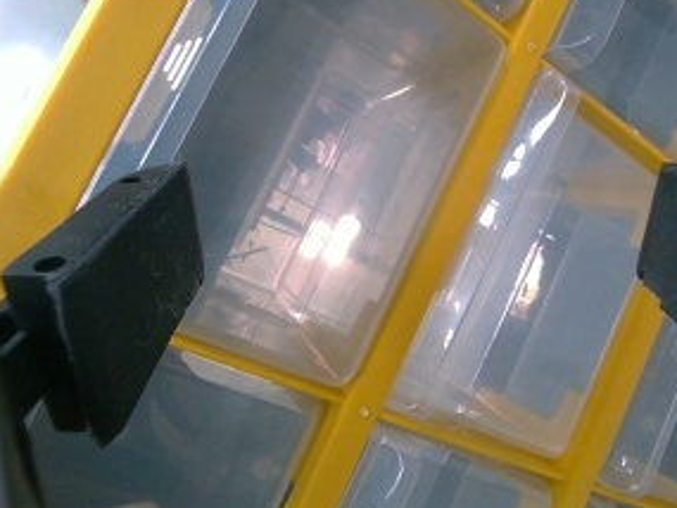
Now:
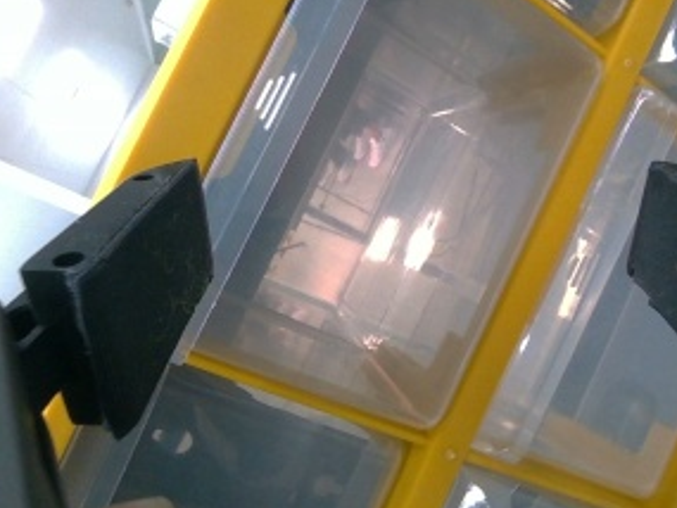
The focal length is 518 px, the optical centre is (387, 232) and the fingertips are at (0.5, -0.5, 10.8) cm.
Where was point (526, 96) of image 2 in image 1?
[445, 81]
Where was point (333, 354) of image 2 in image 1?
[269, 327]
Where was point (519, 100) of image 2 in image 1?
[440, 86]
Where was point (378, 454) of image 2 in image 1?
[297, 412]
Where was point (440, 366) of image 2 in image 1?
[357, 330]
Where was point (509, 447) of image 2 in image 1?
[418, 404]
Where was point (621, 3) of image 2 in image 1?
out of view
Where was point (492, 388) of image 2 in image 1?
[404, 349]
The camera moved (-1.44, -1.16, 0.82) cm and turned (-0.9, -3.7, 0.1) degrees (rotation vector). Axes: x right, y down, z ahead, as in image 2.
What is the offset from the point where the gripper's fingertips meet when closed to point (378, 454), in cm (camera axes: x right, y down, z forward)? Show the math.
In image 1: (297, 412)
Lens distortion: small
With the camera's turn undone = (297, 412) rotated by (0.9, 3.7, -0.1) degrees = (332, 401)
Disparity in y = 401 − 454 = -53 px
Pixels from centre = 401 − 232 = 169 px
Depth = (focal length × move down − pixels from centre × move ahead) ÷ disparity = (518 × (-1.16) − 169 × 0.82) ÷ (-53) = (-600.88 − 138.58) ÷ (-53) = -739.46 ÷ (-53) = 14.0 cm
Right of the camera = (x − centre x) × depth ÷ focal length = (378 − 387) × 14.0 ÷ 518 = -0.2 cm
Down from the camera = (y − centre y) × depth ÷ focal length = (454 − 232) × 14.0 ÷ 518 = 6.0 cm
Offset = (right, down, depth) − fingertips = (-0.2, 6.0, 14.0) − (0.5, -0.5, 10.8) = (-0.7, 6.5, 3.2) cm
Between the fingers? no
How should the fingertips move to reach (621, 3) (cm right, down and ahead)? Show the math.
In image 1: out of view, so can't triangulate
Estimated depth ≈ 14.8 cm
Right of the camera = (x − centre x) × depth ÷ focal length = (621 − 387) × 14.8 ÷ 518 = 6.7 cm
Down from the camera = (y − centre y) × depth ÷ focal length = (3 − 232) × 14.8 ÷ 518 = -6.5 cm
Offset = (right, down, depth) − fingertips = (6.7, -6.5, 14.8) − (0.5, -0.5, 10.8) = (6.2, -6.0, 4.0) cm
Between the fingers? no
